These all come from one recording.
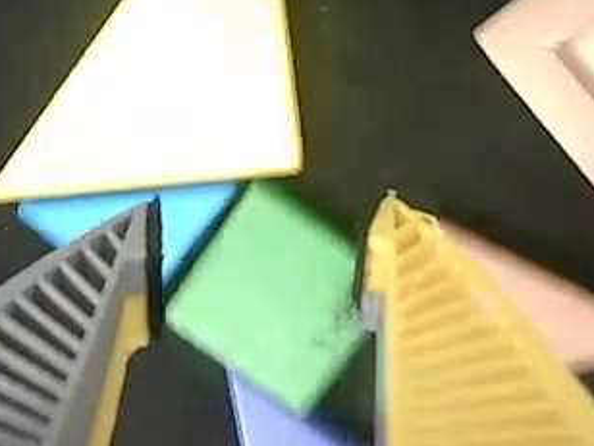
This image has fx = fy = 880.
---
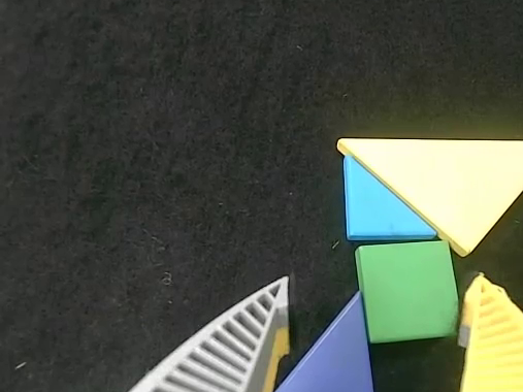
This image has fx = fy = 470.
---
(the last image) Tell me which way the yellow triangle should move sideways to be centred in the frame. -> Left.
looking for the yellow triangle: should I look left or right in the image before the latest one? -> Left.
